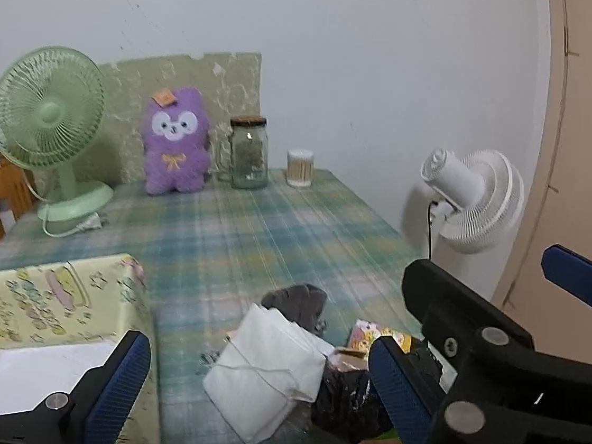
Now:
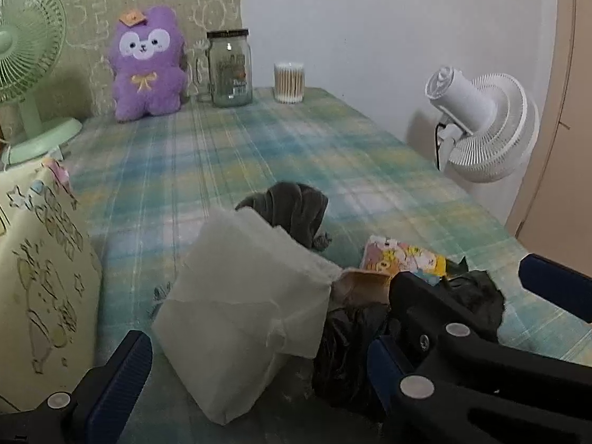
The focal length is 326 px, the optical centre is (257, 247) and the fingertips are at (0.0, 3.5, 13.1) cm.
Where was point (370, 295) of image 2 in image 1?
[351, 365]
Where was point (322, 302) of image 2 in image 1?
[320, 369]
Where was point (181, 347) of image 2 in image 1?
[225, 396]
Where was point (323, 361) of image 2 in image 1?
[319, 402]
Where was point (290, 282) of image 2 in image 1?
[301, 357]
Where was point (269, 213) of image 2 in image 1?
[287, 307]
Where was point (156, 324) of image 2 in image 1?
[206, 381]
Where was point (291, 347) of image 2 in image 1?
[300, 395]
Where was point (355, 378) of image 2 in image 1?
[338, 413]
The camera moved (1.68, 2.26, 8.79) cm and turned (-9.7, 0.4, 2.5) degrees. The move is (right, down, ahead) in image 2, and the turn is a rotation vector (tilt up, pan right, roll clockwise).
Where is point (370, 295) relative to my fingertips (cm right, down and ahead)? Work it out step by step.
Same point in image 1: (351, 365)
Lens distortion: too large to triangulate
Estimated depth ~ 16.1 cm
Right of the camera ~ 5.9 cm
Down from the camera ~ 2.5 cm
From the fingertips = (right, down, depth) - fingertips = (5.9, 2.5, 16.1) - (0.0, 3.5, 13.1) = (5.9, -1.0, 3.0) cm
Would the fingertips close on that exact spot? no
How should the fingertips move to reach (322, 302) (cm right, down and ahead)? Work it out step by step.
Same point in image 1: (320, 369)
Lens distortion: small
With the camera's turn undone = (320, 369) rotated by (9.7, -0.4, -2.5) degrees = (319, 307)
Disparity in y = 307 - 302 = 5 px, too small to triangulate
Estimated depth ~ 11.9 cm
Right of the camera = (x - centre x) * depth / focal length = (322 - 257) * 11.9 / 326 = 2.4 cm
Down from the camera = (y - centre y) * depth / focal length = (302 - 247) * 11.9 / 326 = 2.0 cm
From the fingertips = (right, down, depth) - fingertips = (2.4, 2.0, 11.9) - (0.0, 3.5, 13.1) = (2.4, -1.5, -1.2) cm
Would the fingertips close on that exact spot? maybe
